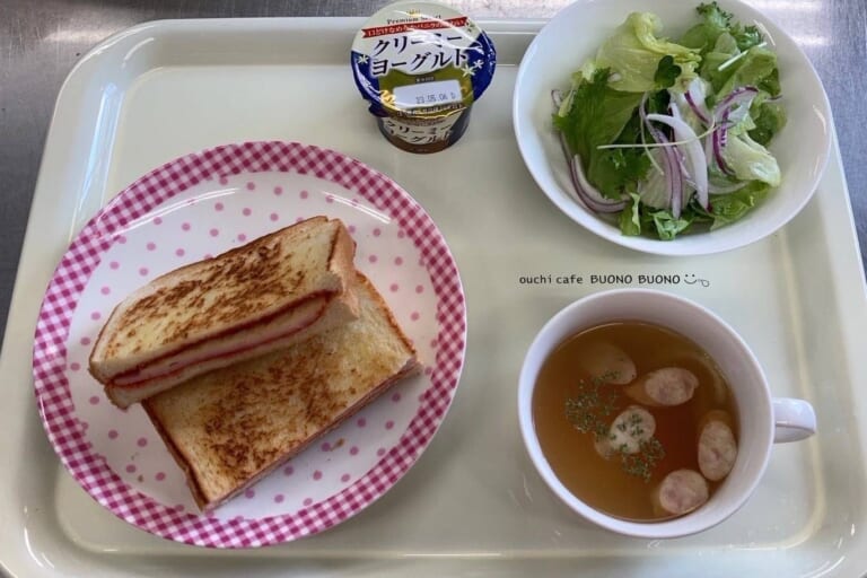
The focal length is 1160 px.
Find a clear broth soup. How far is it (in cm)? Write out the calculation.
Location: (607, 401)
Edge pixels: (569, 489), (684, 338)
Apparent span = sqrt((684 - 569)^2 + (489 - 338)^2) = 190 px
True span ≈ 8.6 cm
Depth = focal length * true span / apparent span = 1160 * 8.6 / 190 = 52.5 cm
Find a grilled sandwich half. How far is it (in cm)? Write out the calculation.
Location: (280, 400)
Edge pixels: (176, 458), (402, 332)
Apparent span = sqrt((402 - 176)^2 + (458 - 332)^2) = 259 px
True span ≈ 12.0 cm
Depth = focal length * true span / apparent span = 1160 * 12.0 / 259 = 53.7 cm
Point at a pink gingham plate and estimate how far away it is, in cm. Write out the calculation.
Location: (212, 227)
Edge pixels: (57, 447), (436, 227)
Apparent span = sqrt((436 - 57)^2 + (447 - 227)^2) = 438 px
True span ≈ 20.9 cm
Depth = focal length * true span / apparent span = 1160 * 20.9 / 438 = 55.4 cm
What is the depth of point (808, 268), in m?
0.582
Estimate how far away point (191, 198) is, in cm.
57.4
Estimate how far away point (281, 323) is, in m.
0.525
